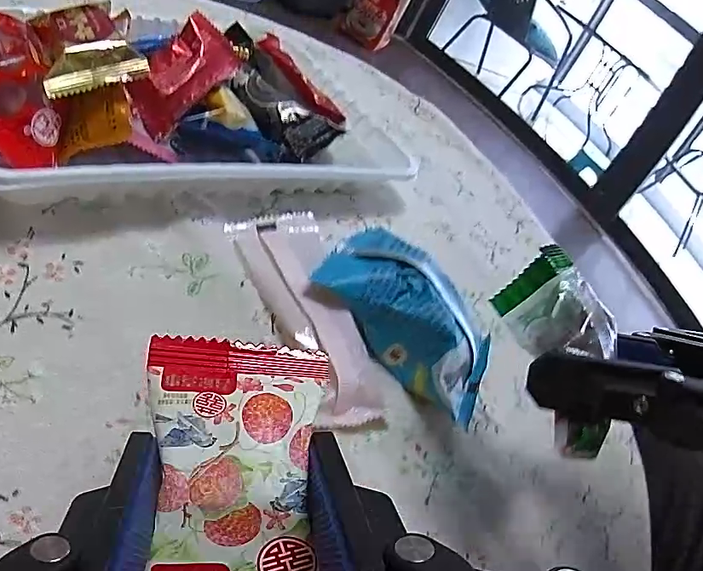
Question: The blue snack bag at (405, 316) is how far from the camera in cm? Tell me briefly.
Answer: About 23 centimetres from the camera.

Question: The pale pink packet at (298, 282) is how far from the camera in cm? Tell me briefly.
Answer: About 25 centimetres from the camera.

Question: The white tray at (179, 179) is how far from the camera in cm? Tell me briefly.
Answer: About 23 centimetres from the camera.

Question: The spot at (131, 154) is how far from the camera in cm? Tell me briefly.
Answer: About 26 centimetres from the camera.

